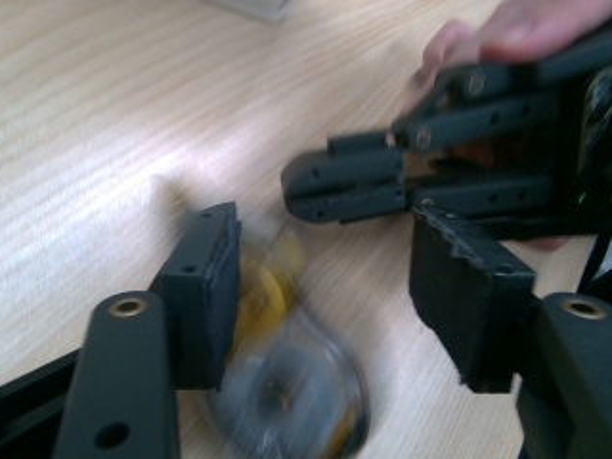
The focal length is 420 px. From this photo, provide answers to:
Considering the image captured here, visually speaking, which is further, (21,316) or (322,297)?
(322,297)

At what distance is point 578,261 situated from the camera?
24.4cm

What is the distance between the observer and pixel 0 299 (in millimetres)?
111

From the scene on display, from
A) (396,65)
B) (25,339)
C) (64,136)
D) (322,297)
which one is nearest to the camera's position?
(25,339)

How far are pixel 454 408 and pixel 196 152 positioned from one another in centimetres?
14.3

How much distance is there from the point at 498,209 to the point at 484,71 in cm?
4.7

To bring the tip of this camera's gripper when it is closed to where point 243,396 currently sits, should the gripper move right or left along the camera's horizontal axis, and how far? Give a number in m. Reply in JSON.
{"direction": "left", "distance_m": 0.022}

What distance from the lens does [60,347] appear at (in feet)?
0.372

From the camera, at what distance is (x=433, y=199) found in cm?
14.4

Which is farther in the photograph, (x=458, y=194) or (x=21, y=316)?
(x=458, y=194)

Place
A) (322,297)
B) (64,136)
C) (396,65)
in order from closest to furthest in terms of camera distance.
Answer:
1. (64,136)
2. (322,297)
3. (396,65)

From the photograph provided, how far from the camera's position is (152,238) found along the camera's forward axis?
136 millimetres

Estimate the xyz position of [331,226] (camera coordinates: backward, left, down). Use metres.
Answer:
(-0.172, -0.010, -0.001)

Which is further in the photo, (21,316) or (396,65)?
(396,65)

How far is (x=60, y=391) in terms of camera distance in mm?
63

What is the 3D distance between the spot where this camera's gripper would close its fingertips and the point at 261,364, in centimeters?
3.4

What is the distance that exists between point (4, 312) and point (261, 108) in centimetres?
12.0

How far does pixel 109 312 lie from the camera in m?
0.065

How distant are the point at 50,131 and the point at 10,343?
6.9 centimetres

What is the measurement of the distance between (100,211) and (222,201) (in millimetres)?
42

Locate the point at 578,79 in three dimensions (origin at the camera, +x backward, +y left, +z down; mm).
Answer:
(-120, -76, -42)

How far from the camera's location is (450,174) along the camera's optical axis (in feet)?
0.500

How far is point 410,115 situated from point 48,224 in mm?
120

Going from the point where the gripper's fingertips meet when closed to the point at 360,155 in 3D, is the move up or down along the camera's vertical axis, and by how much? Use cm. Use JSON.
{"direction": "up", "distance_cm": 3.2}

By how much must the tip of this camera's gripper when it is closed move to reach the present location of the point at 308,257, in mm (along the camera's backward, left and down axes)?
(-48, 3, 3)

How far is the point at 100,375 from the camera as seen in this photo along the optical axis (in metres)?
0.053

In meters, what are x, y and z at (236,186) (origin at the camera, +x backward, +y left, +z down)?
(-0.158, 0.027, -0.016)
